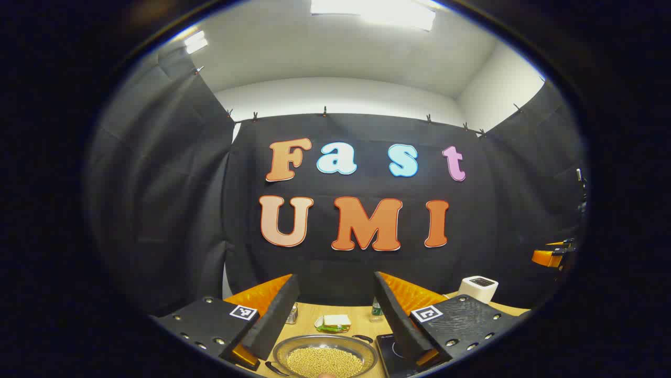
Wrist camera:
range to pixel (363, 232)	31.7 inches
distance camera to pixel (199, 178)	27.8 inches
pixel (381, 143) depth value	34.8 inches
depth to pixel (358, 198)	33.0 inches
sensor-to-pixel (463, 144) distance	31.6 inches
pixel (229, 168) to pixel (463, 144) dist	59.8 inches
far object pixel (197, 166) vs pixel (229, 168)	Pixel (229, 168)
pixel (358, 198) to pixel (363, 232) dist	7.9 inches
